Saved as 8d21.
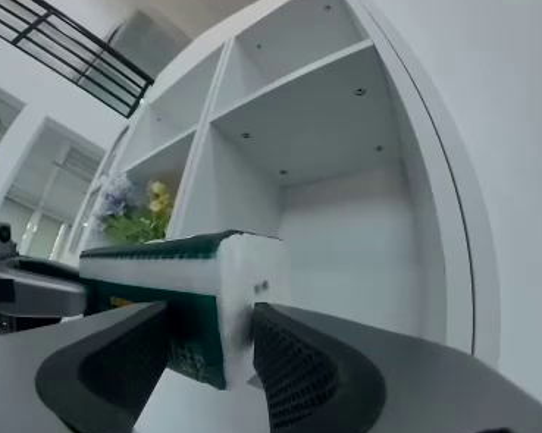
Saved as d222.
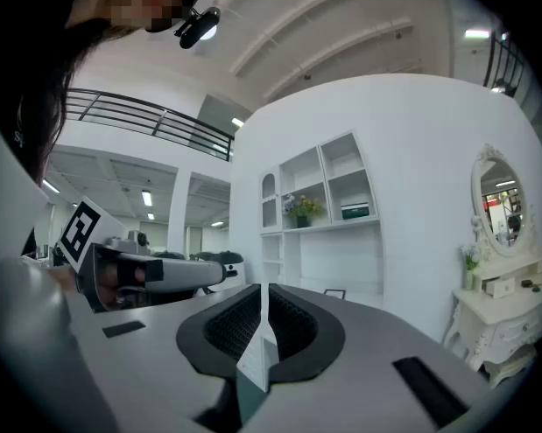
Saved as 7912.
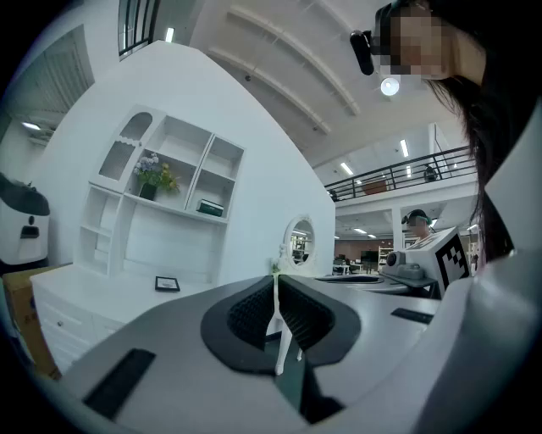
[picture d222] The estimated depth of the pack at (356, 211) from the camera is 708 mm.
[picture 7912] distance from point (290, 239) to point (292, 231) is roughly 114 mm
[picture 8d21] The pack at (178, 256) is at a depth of 102 mm.
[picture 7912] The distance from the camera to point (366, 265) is 6450 mm.
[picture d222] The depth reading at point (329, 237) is 1030 mm.
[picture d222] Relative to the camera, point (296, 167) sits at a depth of 1256 mm.
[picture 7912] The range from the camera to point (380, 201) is 3279 mm.
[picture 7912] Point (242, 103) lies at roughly 1347 mm from the camera.
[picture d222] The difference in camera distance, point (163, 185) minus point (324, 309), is 2677 mm.
